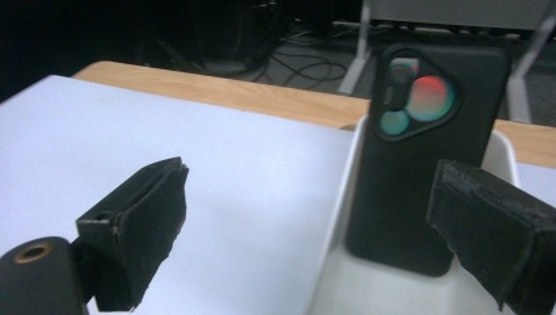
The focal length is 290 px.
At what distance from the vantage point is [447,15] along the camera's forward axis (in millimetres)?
1328

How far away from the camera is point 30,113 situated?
435 millimetres

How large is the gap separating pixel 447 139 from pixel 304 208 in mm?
138

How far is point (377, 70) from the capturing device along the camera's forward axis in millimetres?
194

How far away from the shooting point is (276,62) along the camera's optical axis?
5.726ft

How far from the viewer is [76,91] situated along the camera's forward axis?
0.472 m

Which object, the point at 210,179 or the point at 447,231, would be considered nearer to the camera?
the point at 447,231

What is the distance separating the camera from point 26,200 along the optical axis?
1.034 ft

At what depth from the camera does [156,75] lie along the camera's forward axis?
1.711 feet

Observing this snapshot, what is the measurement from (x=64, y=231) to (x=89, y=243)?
0.286m

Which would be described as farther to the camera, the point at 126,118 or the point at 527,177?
the point at 126,118

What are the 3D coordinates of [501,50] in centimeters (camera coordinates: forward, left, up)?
(17.0, -13.4, 6.4)

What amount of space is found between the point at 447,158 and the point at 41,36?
137.8 centimetres

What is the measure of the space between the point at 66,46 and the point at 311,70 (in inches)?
45.83

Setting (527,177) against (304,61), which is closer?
(527,177)

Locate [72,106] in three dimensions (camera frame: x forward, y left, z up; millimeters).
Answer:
(439, 318, 77)

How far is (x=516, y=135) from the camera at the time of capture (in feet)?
1.132
